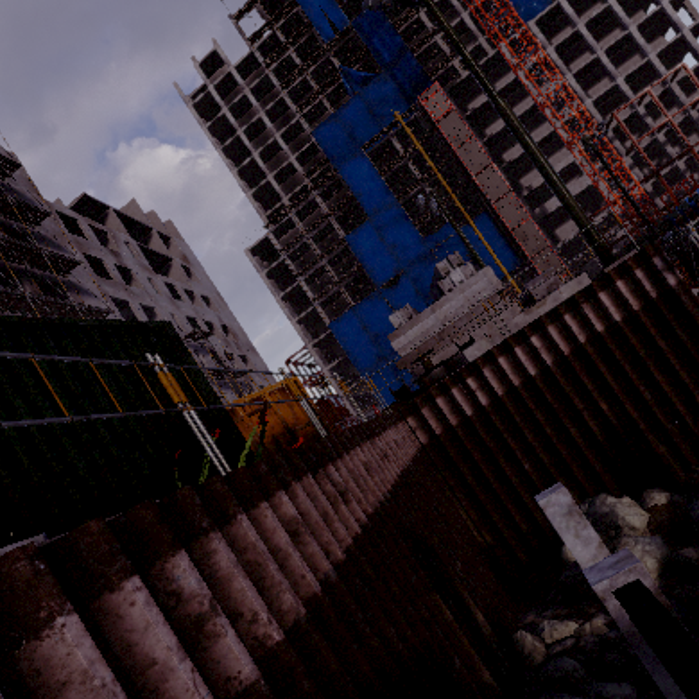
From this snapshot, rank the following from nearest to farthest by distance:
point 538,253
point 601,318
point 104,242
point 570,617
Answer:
point 570,617 < point 601,318 < point 104,242 < point 538,253

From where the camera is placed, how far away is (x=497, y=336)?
55.4 ft

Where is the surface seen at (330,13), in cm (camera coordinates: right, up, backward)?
(-288, 4362, -8390)

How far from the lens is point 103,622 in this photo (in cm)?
254

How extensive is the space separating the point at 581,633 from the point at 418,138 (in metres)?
79.1

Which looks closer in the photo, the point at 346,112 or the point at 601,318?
the point at 601,318

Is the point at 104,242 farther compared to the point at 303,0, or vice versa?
the point at 303,0

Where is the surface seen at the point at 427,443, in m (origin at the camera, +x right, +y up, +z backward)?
(2.20, -2.79, -16.39)

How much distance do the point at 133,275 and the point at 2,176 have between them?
42.3ft

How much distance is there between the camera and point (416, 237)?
75636 millimetres

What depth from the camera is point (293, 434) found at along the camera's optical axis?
37.0 ft

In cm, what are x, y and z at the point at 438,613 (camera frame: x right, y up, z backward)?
(117, -351, -720)

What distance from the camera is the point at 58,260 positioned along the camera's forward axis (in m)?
37.1

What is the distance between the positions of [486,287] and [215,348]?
41676 mm

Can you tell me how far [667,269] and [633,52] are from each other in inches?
2973

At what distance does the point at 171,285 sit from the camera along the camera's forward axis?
5802cm

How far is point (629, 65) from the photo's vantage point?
256 ft

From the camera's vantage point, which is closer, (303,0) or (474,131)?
(474,131)

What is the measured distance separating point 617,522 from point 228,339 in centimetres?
5327

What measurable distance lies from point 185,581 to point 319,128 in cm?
8578

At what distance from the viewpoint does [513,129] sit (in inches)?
700

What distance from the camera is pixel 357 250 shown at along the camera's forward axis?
252ft

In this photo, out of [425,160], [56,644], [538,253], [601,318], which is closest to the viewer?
[56,644]
